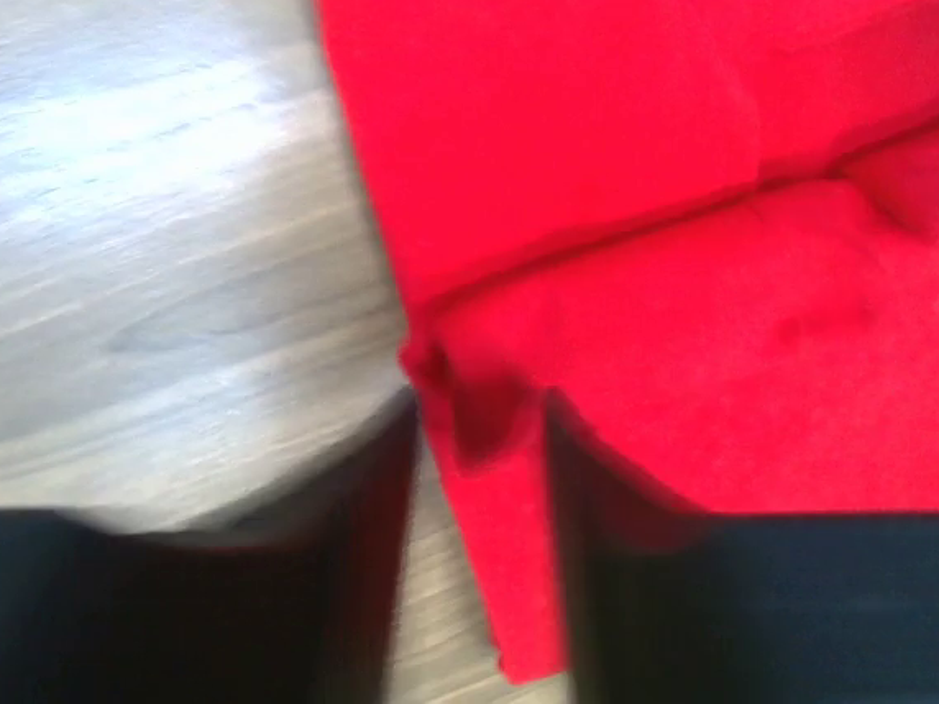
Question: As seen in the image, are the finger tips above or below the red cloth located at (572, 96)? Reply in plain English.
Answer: In the image, the finger tips are below the red cloth located at (572, 96).

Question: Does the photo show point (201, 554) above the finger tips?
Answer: No.

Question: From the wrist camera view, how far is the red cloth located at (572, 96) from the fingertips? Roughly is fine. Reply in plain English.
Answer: 8 cm away.

